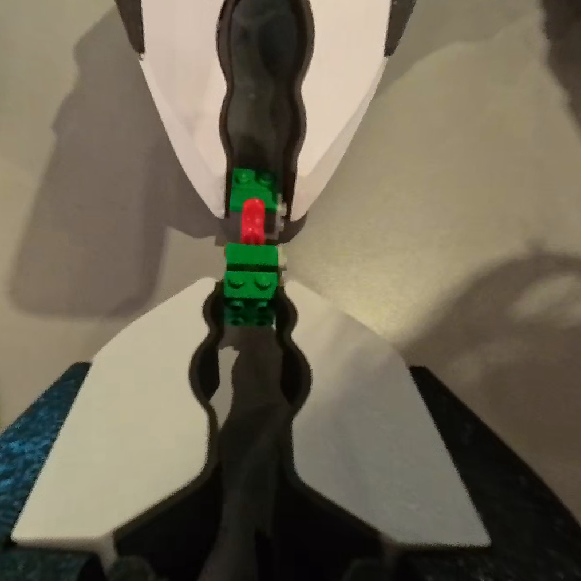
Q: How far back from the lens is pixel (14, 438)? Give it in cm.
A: 7.2
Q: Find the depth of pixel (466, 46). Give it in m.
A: 0.232
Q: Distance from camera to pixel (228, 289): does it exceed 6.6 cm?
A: Yes
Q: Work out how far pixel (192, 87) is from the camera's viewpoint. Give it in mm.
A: 139
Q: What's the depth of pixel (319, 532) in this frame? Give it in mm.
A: 69
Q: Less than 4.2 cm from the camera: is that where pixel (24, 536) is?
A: No
